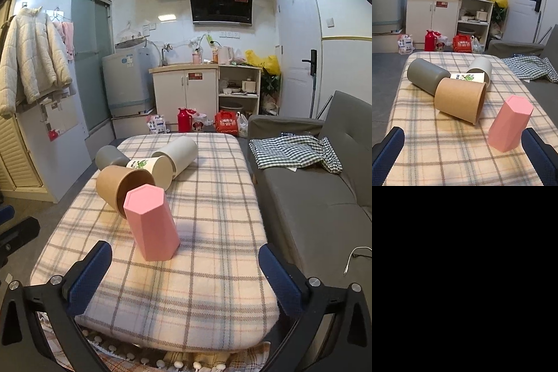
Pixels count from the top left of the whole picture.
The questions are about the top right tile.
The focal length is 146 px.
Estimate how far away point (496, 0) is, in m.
1.864
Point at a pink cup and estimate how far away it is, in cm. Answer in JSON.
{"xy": [510, 123], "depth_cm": 22.1}
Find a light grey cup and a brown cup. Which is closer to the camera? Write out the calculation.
Light grey cup: pixel (481, 68), depth ≈ 37.3 cm
Brown cup: pixel (459, 99), depth ≈ 26.7 cm
Compare the depths: 26.7 < 37.3
Closer: brown cup
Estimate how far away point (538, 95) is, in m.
0.801
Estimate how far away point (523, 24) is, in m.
1.638
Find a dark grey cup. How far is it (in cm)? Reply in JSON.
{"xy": [427, 75], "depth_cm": 33.9}
